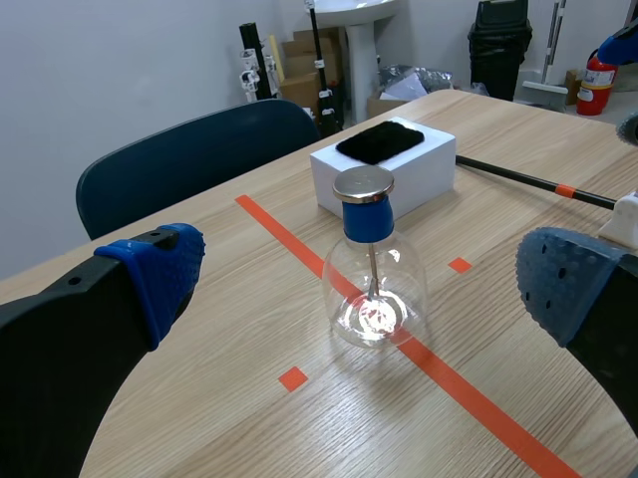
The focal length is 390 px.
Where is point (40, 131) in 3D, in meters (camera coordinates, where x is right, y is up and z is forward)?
(-0.816, 0.331, 1.122)

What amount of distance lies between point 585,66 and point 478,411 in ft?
8.51

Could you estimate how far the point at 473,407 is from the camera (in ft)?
1.00

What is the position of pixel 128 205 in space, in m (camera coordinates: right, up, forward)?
(-0.307, 0.064, 0.616)

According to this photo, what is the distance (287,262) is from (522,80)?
248.1 centimetres

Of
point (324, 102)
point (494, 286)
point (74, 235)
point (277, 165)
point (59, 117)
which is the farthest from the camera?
point (324, 102)

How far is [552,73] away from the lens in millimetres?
2222

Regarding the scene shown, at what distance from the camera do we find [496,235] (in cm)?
45.7

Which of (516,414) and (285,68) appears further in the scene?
(285,68)

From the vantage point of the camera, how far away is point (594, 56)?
2081 millimetres

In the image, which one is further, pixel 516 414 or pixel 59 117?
pixel 59 117

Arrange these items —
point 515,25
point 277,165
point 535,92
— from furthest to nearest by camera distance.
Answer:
1. point 535,92
2. point 515,25
3. point 277,165

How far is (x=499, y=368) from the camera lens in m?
0.33

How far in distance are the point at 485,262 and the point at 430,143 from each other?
165 mm

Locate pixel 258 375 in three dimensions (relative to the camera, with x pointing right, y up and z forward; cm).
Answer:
(-5.7, -11.7, 35.2)

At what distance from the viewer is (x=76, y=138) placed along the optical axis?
3.954ft

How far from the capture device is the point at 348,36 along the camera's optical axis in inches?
88.44

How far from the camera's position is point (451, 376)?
0.33 m

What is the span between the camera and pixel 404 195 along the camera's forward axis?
49.2 cm

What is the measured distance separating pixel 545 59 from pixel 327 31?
4.096ft

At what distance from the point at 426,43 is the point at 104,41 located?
1851mm

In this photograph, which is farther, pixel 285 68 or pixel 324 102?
pixel 285 68

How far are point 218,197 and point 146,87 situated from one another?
100.5 centimetres
